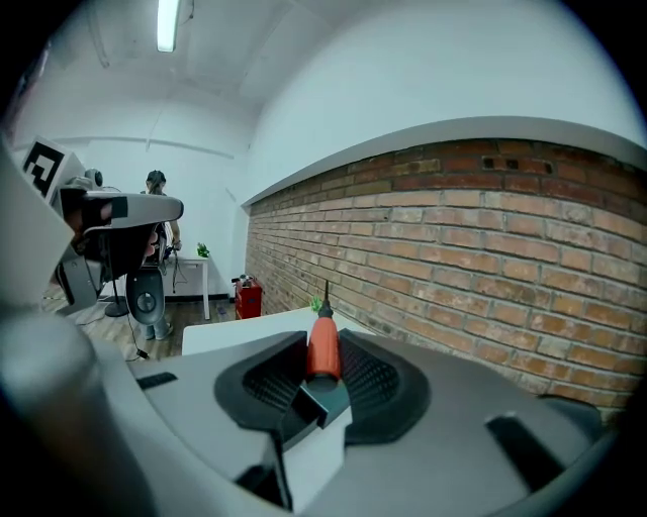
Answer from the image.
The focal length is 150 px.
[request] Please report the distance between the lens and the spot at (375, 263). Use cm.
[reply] 55.0 cm
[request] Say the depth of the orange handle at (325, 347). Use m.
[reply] 0.101 m
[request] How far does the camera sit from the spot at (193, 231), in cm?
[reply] 160.6 cm
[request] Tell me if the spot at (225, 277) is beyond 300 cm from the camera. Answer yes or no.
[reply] no
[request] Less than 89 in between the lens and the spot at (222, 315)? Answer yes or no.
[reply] yes
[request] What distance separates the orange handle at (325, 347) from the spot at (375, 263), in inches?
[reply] 19.3 in
